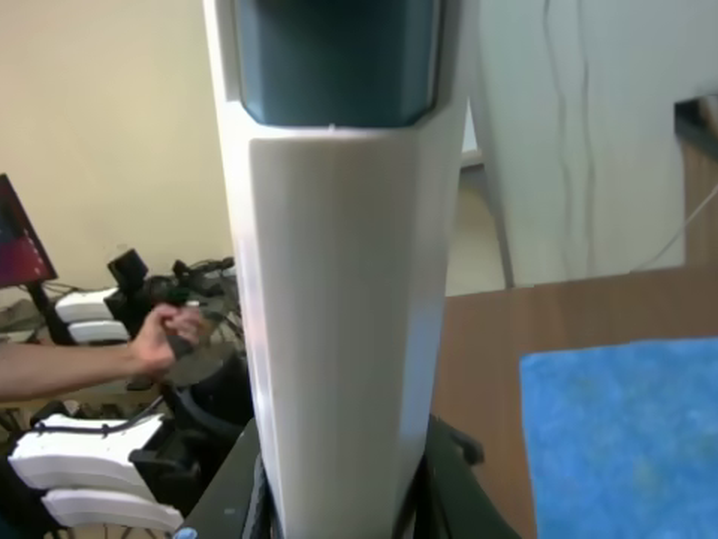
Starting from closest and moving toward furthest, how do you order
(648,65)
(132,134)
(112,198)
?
1. (648,65)
2. (132,134)
3. (112,198)

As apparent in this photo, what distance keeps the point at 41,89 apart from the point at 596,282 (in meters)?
1.787

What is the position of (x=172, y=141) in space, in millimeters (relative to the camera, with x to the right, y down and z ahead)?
(-637, -436, 1647)

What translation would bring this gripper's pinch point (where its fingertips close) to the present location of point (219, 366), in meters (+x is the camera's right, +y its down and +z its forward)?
(-0.112, 0.049, 0.301)

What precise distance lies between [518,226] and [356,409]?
1755mm

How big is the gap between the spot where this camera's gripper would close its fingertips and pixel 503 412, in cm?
60.4

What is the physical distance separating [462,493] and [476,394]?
0.658 m

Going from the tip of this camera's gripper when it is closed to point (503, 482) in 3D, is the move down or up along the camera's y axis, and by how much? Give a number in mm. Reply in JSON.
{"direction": "down", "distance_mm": 209}

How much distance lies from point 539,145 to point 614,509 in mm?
1321

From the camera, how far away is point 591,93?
1519mm

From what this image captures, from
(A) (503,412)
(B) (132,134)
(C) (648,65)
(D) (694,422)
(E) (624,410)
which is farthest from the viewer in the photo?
(B) (132,134)

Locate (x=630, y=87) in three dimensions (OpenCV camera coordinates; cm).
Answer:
(81.1, -54.4, 149.5)

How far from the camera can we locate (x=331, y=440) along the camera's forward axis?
6.3cm

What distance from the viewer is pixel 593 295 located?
82.0cm

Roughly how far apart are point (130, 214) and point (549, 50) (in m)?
1.522

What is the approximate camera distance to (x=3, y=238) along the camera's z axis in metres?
1.324

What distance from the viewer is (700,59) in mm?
1436

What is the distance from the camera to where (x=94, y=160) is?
171.1 cm

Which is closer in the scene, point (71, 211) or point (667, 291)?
point (667, 291)

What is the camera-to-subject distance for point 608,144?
1.574m

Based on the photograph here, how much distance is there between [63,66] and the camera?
5.168 ft

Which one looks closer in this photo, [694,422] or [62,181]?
[694,422]

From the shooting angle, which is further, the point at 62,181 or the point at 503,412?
the point at 62,181

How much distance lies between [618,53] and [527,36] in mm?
267

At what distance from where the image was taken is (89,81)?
1.588m

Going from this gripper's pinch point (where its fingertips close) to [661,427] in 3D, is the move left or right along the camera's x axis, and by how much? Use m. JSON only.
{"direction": "right", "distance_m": 0.344}

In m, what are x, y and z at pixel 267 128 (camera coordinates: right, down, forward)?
(-0.009, -0.014, 0.047)
